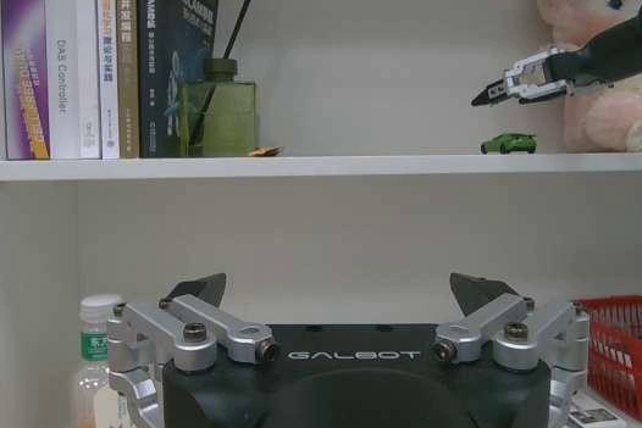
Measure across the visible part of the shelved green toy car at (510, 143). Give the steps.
Physical span ~ 6.8 cm
Edges: (481, 143), (536, 143)
Span in the image = 536 - 481 = 55 px
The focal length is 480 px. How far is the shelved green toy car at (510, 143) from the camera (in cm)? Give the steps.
Depth = focal length * physical span / span in the image = 480 * 6.8 / 55 = 59.3 cm
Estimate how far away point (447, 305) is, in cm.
73.3
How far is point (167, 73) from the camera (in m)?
0.516
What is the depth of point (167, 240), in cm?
68.6
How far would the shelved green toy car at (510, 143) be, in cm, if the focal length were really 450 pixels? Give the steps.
Depth = focal length * physical span / span in the image = 450 * 6.8 / 55 = 55.6 cm
